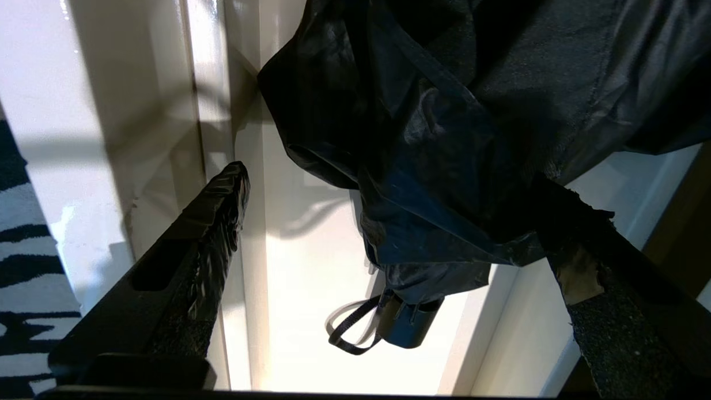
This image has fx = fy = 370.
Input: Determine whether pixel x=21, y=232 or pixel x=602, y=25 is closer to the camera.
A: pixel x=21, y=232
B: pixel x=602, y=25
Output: B
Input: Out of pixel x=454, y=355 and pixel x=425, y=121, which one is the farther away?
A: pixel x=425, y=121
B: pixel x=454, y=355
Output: B
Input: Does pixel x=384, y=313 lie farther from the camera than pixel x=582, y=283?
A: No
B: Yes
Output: B
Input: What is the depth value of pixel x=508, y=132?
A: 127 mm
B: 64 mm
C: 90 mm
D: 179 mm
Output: A
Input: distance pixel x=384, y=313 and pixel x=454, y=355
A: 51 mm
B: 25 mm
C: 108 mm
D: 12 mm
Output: C
